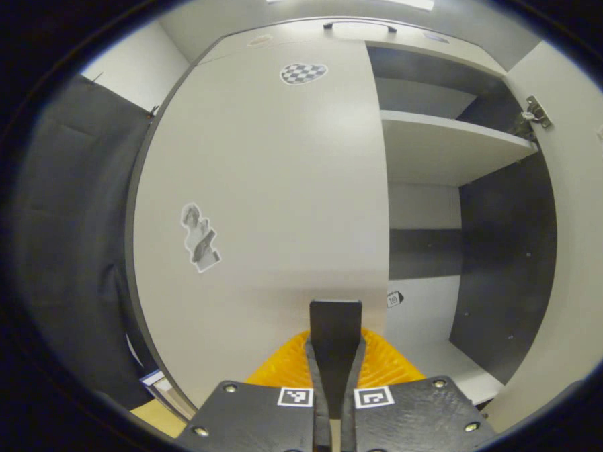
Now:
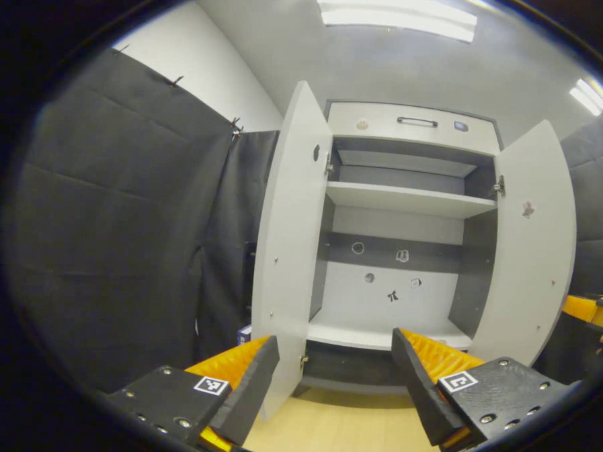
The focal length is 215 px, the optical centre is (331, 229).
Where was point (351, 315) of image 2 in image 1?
hidden
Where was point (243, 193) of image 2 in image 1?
hidden
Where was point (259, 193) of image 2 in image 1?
hidden
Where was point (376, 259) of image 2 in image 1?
hidden
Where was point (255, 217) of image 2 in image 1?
hidden
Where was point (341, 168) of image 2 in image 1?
hidden
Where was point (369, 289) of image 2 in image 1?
hidden
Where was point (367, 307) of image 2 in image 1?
hidden
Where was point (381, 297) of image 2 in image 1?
hidden
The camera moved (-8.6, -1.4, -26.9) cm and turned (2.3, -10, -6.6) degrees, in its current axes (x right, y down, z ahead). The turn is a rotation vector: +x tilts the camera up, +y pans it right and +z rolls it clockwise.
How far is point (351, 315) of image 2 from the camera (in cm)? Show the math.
Match in image 1: hidden, so can't triangulate
Estimated depth ≈ 67.4 cm
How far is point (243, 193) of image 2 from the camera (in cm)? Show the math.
Match in image 1: hidden, so can't triangulate
Estimated depth ≈ 106.3 cm
